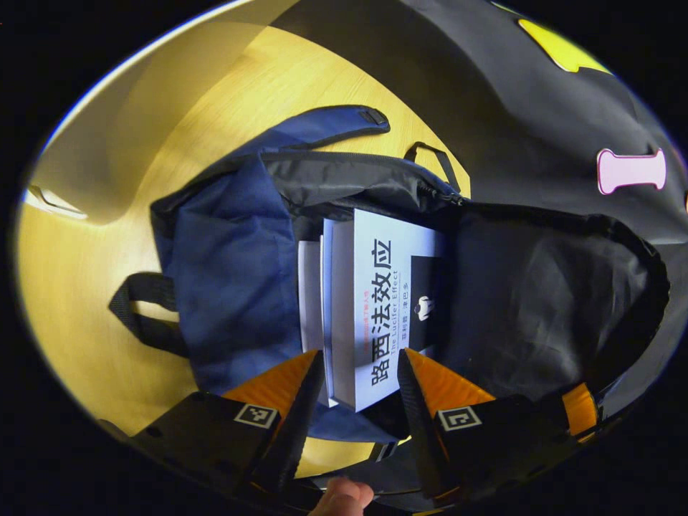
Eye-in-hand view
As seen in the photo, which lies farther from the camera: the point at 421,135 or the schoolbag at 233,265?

the point at 421,135

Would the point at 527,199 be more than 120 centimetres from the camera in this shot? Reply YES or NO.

NO

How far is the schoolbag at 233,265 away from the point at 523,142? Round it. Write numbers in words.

fifty-three centimetres

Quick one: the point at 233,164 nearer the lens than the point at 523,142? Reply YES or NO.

YES

